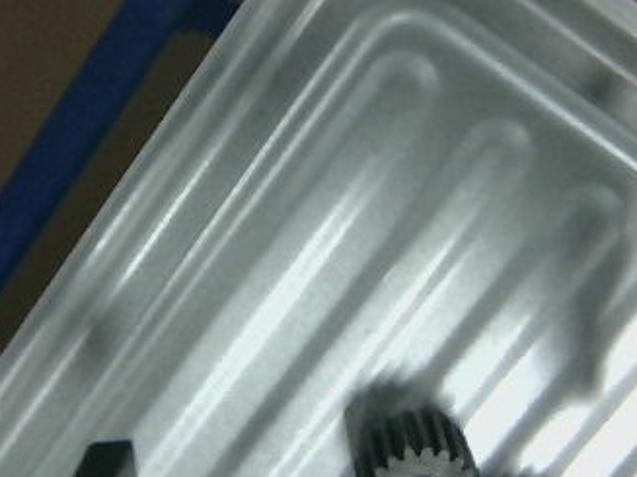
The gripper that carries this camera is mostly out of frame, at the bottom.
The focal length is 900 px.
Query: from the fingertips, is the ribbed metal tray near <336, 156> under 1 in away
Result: no
